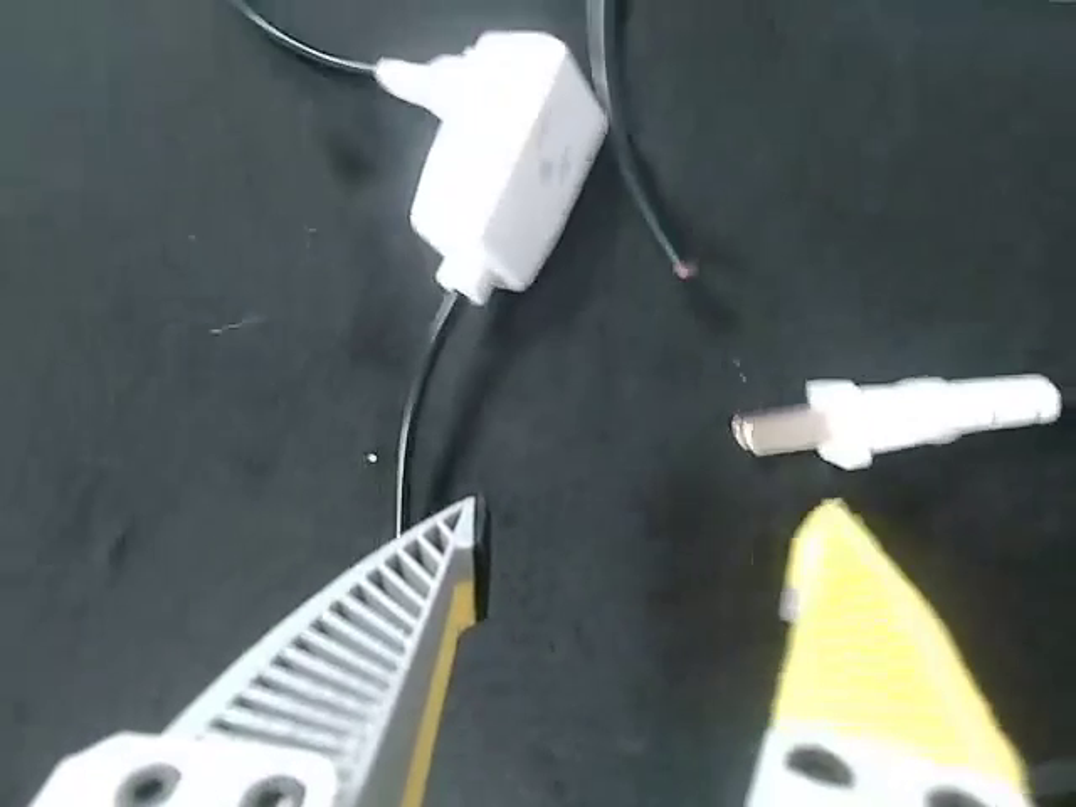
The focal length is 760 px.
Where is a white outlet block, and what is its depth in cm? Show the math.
Position in the image: (506, 160)
Opposite edges: (475, 44), (536, 276)
Size in pixels = sqrt((536 - 475)**2 + (276 - 44)**2) = 240 px
True size ~ 5.4 cm
Distance = focal length * true size / size in pixels = 760 * 5.4 / 240 = 17.1 cm
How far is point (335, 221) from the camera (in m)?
0.207
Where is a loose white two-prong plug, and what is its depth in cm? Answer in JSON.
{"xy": [908, 419], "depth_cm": 14.0}
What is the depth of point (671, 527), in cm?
15.9
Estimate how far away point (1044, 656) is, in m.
0.134
